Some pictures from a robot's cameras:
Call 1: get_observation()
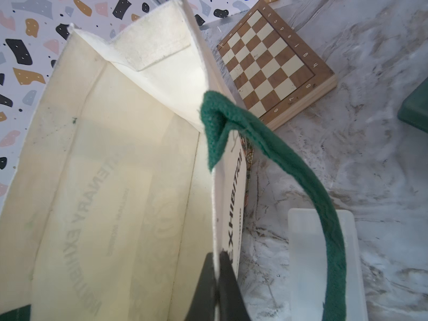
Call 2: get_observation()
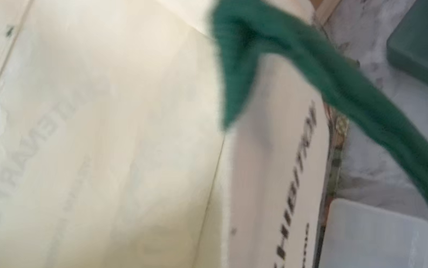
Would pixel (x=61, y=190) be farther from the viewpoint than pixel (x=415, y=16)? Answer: No.
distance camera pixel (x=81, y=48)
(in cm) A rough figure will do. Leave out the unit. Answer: 22
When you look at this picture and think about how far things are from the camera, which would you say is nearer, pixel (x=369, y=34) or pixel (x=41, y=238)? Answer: pixel (x=41, y=238)
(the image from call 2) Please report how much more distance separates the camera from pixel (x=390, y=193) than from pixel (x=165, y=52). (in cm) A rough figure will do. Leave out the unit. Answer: 6
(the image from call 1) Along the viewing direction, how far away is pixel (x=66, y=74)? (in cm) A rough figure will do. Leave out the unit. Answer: 16
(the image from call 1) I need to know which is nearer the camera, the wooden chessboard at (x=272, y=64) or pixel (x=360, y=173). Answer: pixel (x=360, y=173)
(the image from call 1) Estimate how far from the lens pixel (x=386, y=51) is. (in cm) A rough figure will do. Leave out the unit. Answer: 22
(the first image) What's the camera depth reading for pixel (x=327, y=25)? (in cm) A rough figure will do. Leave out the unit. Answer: 28
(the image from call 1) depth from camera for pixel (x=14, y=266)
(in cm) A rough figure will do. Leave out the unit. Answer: 14
